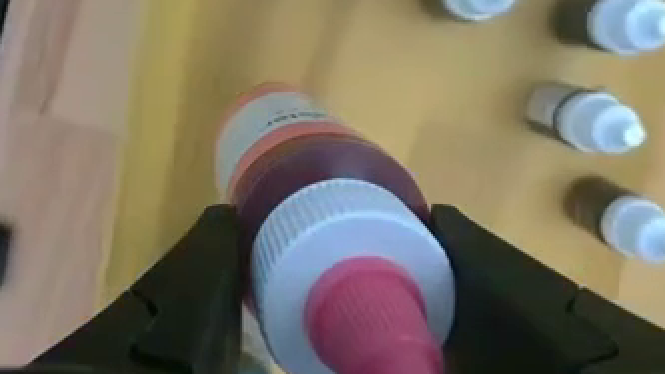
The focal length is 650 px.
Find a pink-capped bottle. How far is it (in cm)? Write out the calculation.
Pixel: (350, 263)
Edge pixels: (251, 302), (434, 238)
Apparent span = √((434 − 251)² + (302 − 238)²) = 194 px
Physical span ≈ 2.6 cm
Depth = focal length × physical span ÷ apparent span = 650 × 2.6 ÷ 194 = 8.7 cm
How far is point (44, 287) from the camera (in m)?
0.23
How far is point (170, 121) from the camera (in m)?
0.22
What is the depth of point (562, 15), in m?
0.22
